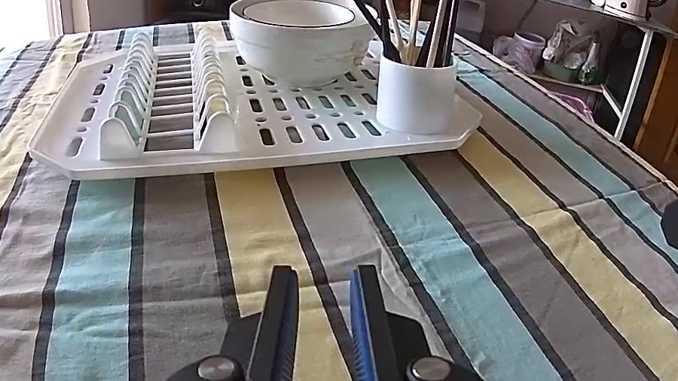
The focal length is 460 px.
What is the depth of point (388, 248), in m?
0.283
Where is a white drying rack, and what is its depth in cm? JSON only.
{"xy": [143, 111], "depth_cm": 39.0}
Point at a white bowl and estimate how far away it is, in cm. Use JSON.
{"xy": [302, 39], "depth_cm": 41.7}
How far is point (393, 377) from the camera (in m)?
0.078
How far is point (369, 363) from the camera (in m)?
0.083
